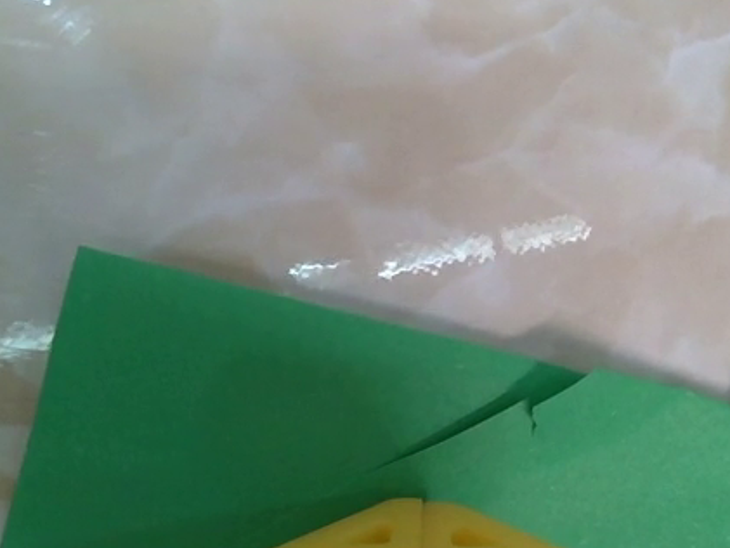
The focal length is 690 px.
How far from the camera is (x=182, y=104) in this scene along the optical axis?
0.086 m

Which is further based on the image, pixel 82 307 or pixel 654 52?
pixel 654 52

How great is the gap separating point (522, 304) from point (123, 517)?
0.196 ft

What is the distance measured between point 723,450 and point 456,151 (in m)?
0.065

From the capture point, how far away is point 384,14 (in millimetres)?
93

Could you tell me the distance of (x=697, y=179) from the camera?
0.107 metres

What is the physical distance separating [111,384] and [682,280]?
8.5 cm

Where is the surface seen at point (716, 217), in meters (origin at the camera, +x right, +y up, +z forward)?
(0.058, 0.009, 0.108)

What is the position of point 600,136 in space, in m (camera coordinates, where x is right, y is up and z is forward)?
(0.036, 0.021, 0.102)

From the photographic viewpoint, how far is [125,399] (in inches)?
3.27

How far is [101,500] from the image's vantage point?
0.271 ft

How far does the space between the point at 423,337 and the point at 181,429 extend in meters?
0.033

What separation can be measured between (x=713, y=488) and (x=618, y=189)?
5.0cm

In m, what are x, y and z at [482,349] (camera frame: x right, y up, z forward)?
(0.017, -0.011, 0.094)

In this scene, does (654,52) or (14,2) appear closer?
(14,2)

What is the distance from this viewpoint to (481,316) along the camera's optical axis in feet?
0.319

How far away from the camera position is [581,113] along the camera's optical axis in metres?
0.101

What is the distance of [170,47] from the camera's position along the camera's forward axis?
0.086m

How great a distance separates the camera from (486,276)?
0.319 ft
